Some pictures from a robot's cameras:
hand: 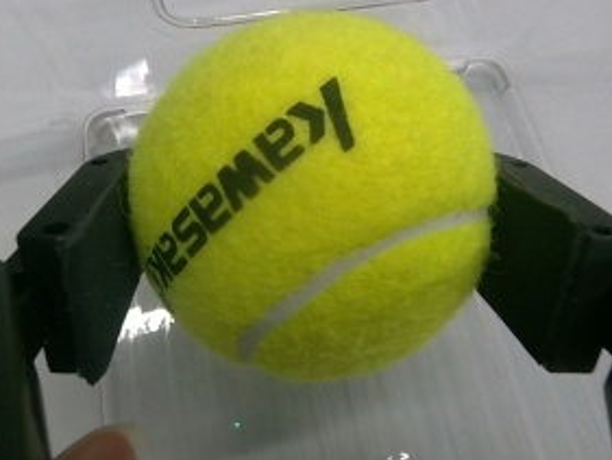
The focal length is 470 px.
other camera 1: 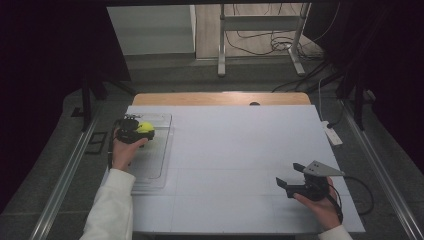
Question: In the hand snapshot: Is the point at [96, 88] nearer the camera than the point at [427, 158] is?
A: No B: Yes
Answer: A

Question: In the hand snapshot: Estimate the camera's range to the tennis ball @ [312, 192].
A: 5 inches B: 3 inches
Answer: B

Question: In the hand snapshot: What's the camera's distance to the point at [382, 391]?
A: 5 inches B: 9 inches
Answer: A

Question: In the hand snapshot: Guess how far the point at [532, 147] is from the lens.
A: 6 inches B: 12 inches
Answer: A

